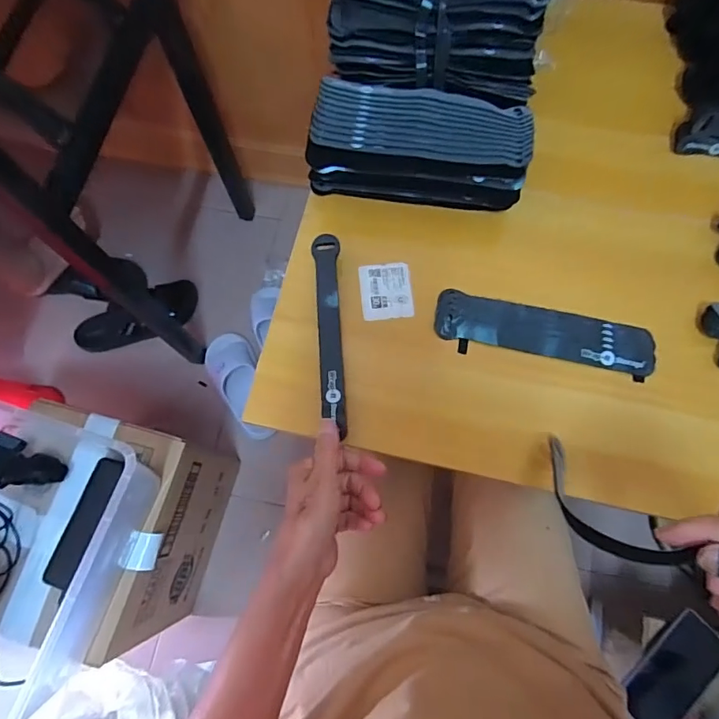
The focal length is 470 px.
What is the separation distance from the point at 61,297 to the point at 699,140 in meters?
1.113

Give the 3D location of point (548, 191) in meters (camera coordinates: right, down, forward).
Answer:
(0.221, -0.196, 0.550)

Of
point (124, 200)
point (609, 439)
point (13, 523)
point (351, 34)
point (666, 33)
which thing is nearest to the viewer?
point (609, 439)

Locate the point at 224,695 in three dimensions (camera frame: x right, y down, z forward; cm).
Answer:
(-8.7, 21.7, 30.2)

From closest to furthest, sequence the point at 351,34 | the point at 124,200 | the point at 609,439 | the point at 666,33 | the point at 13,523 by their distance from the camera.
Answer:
the point at 609,439, the point at 351,34, the point at 666,33, the point at 13,523, the point at 124,200

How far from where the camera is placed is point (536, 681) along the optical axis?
329 millimetres

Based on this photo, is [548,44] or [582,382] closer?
[582,382]

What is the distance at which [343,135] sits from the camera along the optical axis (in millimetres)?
433

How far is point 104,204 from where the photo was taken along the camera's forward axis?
1.102 meters

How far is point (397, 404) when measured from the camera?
1.419 ft

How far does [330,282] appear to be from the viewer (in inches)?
17.82

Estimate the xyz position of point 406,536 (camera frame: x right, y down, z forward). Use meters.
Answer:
(0.050, 0.189, 0.501)

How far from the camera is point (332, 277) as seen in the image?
454 millimetres

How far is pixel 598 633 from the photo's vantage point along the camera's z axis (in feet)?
2.518

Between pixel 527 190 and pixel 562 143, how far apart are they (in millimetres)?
77

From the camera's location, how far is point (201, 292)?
105.9 centimetres

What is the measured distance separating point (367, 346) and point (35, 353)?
921 mm

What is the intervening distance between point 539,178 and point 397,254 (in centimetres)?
21.3

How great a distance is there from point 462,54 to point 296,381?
14.20 inches

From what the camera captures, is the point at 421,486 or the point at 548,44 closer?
the point at 421,486

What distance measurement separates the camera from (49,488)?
62.6cm

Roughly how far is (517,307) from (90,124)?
20.28 inches
